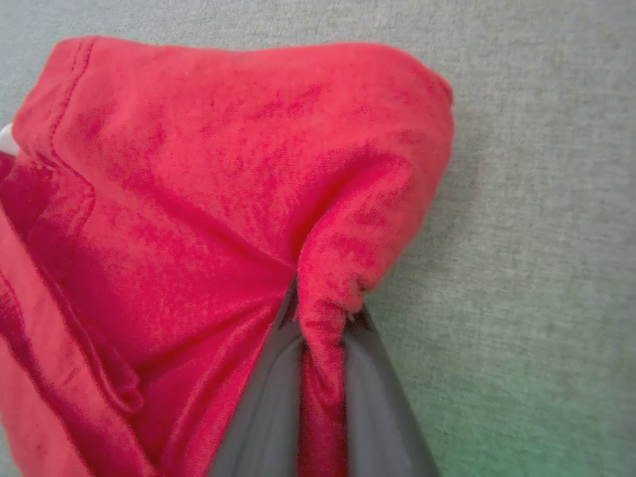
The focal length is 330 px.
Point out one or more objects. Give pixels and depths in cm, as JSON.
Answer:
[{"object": "garment", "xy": [319, 318], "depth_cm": 7.5}]

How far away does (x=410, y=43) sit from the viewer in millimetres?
122

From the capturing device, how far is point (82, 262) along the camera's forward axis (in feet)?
0.368

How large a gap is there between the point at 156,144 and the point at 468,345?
0.109 m

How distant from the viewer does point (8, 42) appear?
0.251 meters

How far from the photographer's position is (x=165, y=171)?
99 mm

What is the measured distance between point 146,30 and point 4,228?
13.2 centimetres

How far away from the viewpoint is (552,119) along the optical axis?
99 millimetres

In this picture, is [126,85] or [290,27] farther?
[290,27]

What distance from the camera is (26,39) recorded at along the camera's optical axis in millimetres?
236

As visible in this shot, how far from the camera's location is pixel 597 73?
98mm

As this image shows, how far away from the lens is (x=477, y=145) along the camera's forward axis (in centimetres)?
10.4

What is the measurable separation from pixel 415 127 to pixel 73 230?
0.115 meters

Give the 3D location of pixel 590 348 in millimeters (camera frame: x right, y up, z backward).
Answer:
(72, -29, -83)

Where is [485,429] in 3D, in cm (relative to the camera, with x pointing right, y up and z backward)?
(4.6, -5.2, -8.7)

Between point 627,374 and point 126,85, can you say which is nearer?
point 627,374

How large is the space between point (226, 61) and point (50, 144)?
0.065 m

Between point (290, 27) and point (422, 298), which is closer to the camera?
point (422, 298)
